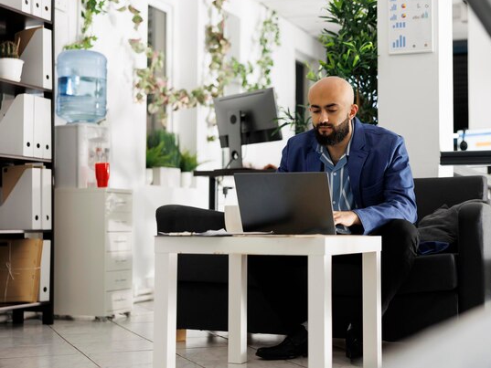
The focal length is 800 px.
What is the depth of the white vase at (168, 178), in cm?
605.5
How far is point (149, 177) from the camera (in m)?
6.05
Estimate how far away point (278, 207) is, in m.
2.30
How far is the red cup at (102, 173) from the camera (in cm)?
478.3
